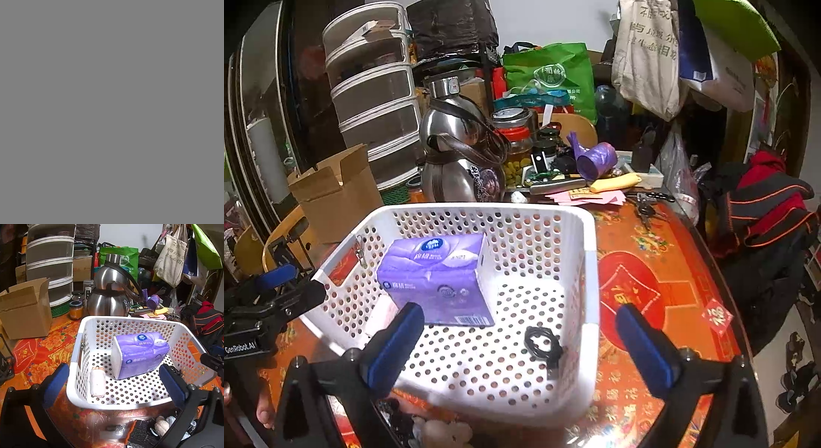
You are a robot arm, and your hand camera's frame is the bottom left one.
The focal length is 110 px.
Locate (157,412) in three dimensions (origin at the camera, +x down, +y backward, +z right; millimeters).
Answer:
(190, -192, 110)

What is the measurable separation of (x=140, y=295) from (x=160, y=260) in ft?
1.695

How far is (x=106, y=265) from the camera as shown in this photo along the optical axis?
29.1 centimetres

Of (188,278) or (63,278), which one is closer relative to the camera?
(63,278)

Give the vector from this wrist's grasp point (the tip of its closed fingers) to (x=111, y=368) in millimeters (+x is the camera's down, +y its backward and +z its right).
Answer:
(57, -147, -4)

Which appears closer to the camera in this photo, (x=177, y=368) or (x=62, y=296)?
(x=177, y=368)

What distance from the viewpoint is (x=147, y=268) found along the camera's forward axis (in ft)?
2.931

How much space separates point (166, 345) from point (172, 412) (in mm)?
182

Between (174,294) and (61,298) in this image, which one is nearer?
(61,298)

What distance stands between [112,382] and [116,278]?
0.298m

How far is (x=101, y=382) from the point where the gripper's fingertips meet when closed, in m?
0.125

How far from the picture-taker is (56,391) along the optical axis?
0.077m

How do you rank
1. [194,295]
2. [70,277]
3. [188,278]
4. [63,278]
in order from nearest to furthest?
1. [63,278]
2. [70,277]
3. [188,278]
4. [194,295]

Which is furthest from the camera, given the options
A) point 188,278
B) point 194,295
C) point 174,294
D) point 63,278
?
point 194,295

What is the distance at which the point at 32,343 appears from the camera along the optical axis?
0.313 metres

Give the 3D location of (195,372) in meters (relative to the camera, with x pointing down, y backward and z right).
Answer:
(0.102, -0.208, 0.223)

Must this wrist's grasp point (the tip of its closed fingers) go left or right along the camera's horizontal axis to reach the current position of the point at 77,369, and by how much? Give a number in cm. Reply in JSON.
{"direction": "left", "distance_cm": 5.4}

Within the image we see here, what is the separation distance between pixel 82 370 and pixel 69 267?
442 millimetres

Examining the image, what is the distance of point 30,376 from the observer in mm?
223

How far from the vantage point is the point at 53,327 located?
0.397m

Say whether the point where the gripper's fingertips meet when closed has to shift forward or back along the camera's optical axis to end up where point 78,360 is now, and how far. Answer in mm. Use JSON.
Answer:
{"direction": "forward", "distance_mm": 31}

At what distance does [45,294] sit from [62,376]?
35.0 centimetres

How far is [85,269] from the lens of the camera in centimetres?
70.5

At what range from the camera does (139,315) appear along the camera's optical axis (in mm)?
489

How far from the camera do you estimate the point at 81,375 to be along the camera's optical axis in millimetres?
173

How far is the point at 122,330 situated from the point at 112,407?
210mm

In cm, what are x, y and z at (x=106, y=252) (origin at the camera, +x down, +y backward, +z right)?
(-76.5, -75.9, -5.9)
